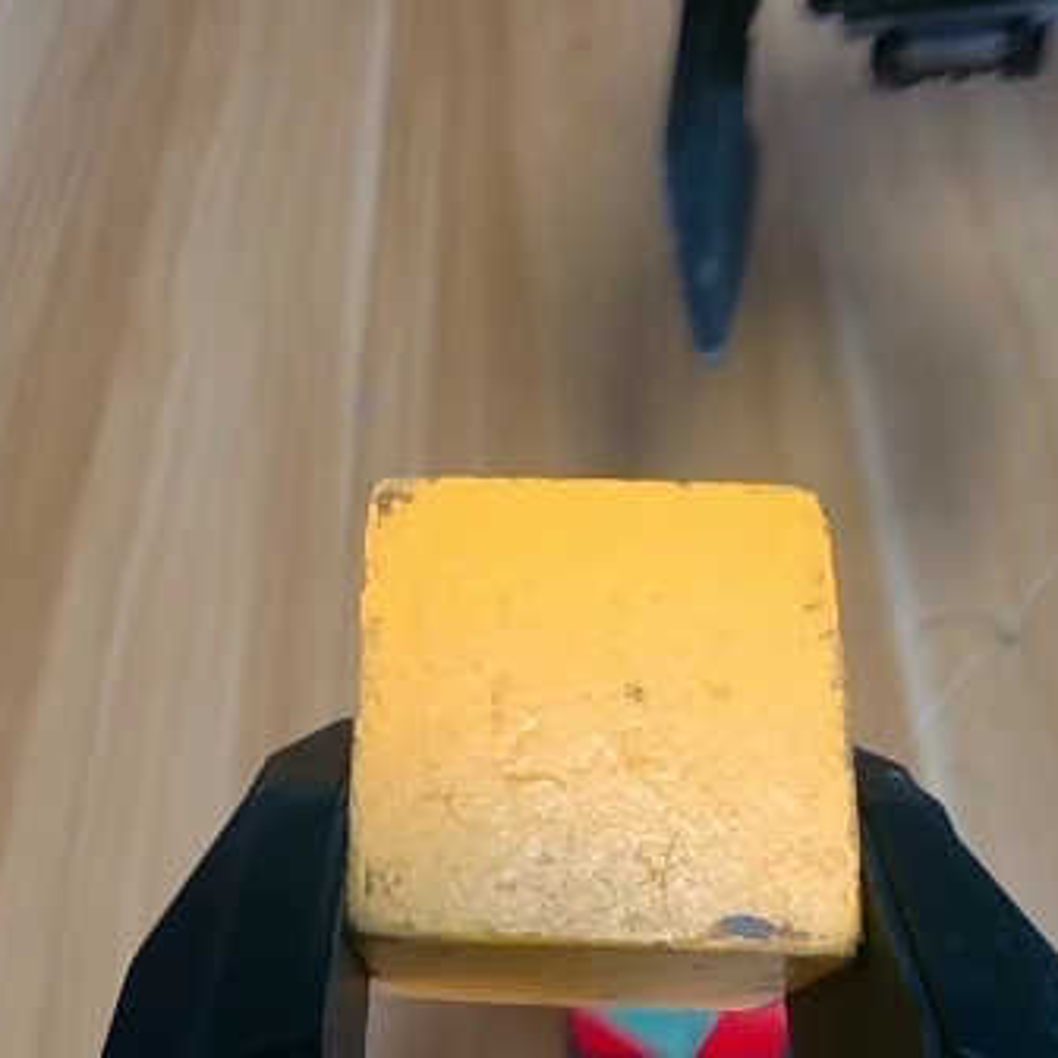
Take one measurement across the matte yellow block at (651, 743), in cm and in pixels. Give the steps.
Real size ≈ 3.9 cm
Edges: (355, 738), (853, 747)
Size in the image = √((853 − 355)² + (747 − 738)²) = 498 px
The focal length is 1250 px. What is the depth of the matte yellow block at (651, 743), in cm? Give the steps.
Distance = focal length × real size / size in the image = 1250 × 3.9 / 498 = 9.8 cm
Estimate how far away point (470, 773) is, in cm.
9.6
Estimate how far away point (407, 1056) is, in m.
0.269
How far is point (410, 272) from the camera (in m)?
0.399
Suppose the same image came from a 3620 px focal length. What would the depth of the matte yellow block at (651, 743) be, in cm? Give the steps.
Distance = focal length × real size / size in the image = 3620 × 3.9 / 498 = 28.3 cm
